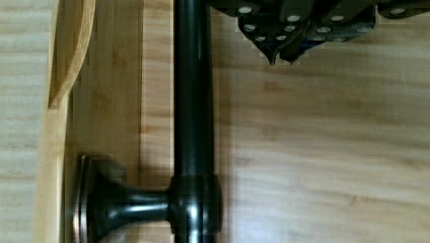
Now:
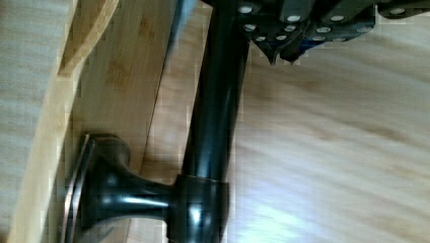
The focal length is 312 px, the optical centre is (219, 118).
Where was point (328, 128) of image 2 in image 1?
[148, 124]
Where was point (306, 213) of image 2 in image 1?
hidden
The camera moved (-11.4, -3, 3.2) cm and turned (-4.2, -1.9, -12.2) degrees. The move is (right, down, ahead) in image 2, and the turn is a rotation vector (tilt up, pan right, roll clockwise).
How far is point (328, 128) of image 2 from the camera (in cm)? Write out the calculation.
In image 1: (148, 124)
Lens distortion: small
With the camera's turn undone = (148, 124) rotated by (4.2, 1.9, 12.2) degrees = (161, 87)
Parallax in x = 161 − 328 = -167 px
Pixels from centre = 161 − 219 = -58 px
Depth = (focal length × move right − pixels from centre × move ahead) / parallax = (312 × (-11.4) − (-58) × 3.2) / (-167) = (-3556.8 − (-185.6)) / (-167) = -3371.2 / (-167) = 20.2 cm
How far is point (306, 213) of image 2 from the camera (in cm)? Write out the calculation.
In image 1: hidden, so can't triangulate
Depth ≈ 19.7 cm
